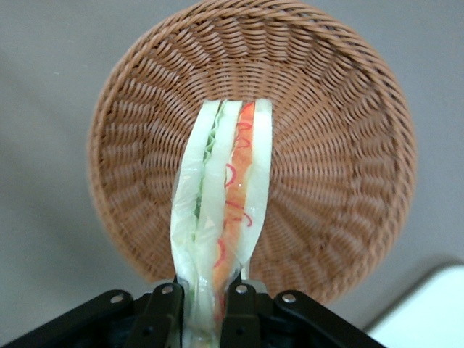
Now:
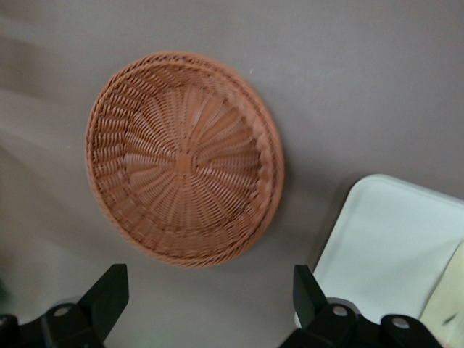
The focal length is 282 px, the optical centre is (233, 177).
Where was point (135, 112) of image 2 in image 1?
[196, 68]
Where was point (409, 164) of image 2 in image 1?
out of view
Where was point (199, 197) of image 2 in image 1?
hidden
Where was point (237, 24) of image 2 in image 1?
[390, 16]
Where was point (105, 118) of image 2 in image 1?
[154, 60]
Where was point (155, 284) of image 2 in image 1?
hidden
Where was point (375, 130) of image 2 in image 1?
out of view
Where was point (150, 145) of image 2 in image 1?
hidden
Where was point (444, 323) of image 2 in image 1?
out of view
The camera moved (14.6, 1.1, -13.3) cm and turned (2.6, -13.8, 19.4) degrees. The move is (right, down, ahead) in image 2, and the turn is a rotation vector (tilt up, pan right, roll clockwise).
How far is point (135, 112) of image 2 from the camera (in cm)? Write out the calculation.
In image 1: (196, 68)
Lens distortion: small
Without the rotation = (196, 68) rotated by (-2.6, 13.8, -19.4) degrees = (232, 91)
Parallax in x = 232 - 135 = 97 px
Pixels from centre = 232 - 233 = -1 px
Depth = (focal length × move right - pixels from centre × move ahead) / parallax = (282 × 14.6 - (-1) × (-13.3)) / 97 = (4117.2 - 13.3) / 97 = 4103.9 / 97 = 42.3 cm
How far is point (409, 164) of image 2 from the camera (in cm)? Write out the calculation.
In image 1: out of view, so can't triangulate
Depth ≈ 34.9 cm
